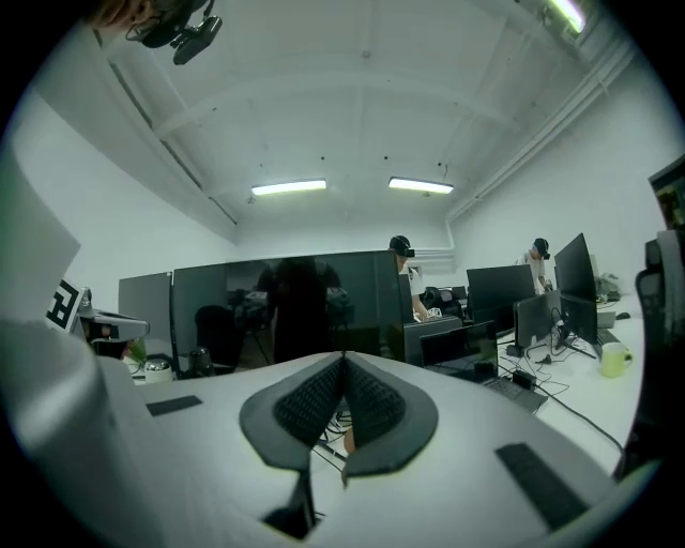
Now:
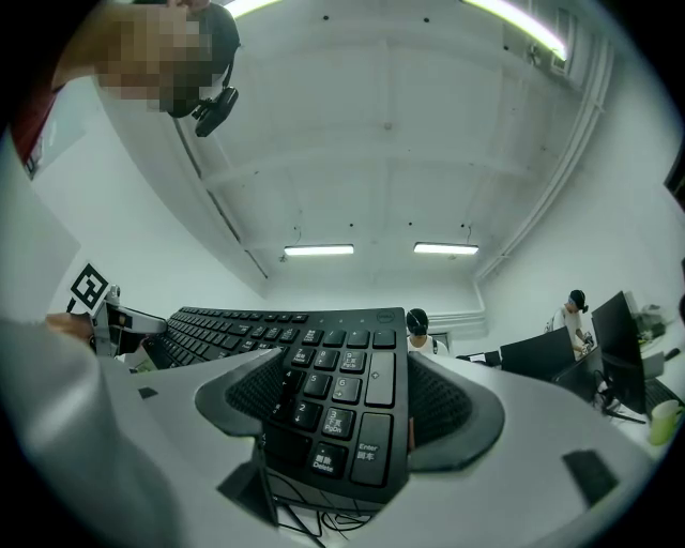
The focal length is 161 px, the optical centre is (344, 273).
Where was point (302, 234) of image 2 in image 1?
[269, 171]
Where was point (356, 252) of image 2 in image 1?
[329, 186]
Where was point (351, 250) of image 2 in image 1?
[324, 185]
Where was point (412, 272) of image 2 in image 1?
[386, 208]
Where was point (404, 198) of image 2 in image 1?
[380, 130]
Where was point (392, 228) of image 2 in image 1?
[366, 161]
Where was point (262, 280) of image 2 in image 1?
[231, 227]
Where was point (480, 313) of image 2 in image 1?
[449, 250]
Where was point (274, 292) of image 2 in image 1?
[245, 237]
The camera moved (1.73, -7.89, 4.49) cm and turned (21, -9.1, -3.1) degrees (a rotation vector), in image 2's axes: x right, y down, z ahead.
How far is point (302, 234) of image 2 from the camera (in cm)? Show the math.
Match in image 1: (269, 171)
Lens distortion: too large to triangulate
Depth by eye ≈ 320.2 cm
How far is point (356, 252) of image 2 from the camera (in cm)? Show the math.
Match in image 1: (329, 186)
Lens distortion: small
Without the rotation = (329, 186) rotated by (-21, 9.1, 3.1) degrees = (358, 252)
Disparity in x = 358 - 356 = 2 px, too small to triangulate
Depth by eye ≈ 343.5 cm
